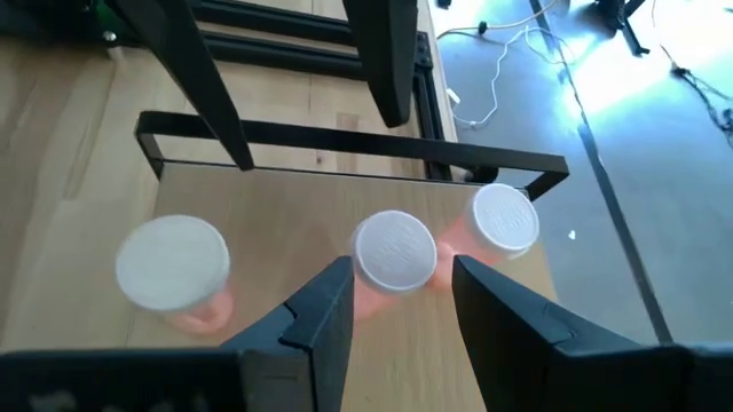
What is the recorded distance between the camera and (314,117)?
1.266 ft

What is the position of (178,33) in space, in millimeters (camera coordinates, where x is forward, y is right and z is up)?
(94, -50, 44)

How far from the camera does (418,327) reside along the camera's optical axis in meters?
0.161

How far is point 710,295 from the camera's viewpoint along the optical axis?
5.188ft

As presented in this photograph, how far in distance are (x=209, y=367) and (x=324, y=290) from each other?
0.150 ft

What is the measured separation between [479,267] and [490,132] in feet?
5.523

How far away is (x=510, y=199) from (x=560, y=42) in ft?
8.008

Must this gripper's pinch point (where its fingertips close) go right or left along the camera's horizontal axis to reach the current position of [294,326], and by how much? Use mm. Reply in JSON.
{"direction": "left", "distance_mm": 24}

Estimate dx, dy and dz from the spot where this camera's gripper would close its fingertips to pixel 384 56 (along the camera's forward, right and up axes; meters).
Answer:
(0.007, -0.007, 0.065)

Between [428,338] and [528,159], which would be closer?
[428,338]

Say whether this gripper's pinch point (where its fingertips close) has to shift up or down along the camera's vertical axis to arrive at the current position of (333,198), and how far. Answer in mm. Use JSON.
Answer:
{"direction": "up", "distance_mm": 22}

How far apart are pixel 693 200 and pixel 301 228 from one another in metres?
2.317

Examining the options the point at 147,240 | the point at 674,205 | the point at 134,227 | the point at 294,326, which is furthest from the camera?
the point at 674,205

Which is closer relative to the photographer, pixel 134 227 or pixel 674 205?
pixel 134 227

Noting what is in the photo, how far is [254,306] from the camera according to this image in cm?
15.1

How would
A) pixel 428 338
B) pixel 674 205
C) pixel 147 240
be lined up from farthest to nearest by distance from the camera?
pixel 674 205 > pixel 428 338 > pixel 147 240

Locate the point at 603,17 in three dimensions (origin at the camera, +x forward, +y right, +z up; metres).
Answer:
(2.396, 1.497, 1.231)

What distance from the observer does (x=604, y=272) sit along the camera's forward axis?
1.480 meters

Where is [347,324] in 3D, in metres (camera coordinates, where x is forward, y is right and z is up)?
(0.086, -0.006, -0.028)

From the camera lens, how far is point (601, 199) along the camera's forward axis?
1.661m

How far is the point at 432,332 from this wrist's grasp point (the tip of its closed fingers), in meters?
0.066

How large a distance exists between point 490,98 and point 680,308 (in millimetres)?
1199

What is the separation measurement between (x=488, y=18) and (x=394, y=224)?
90.12 inches

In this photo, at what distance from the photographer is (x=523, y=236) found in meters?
0.129

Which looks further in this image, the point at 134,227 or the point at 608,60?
the point at 608,60

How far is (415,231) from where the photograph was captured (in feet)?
0.348

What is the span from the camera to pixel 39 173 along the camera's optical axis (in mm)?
290
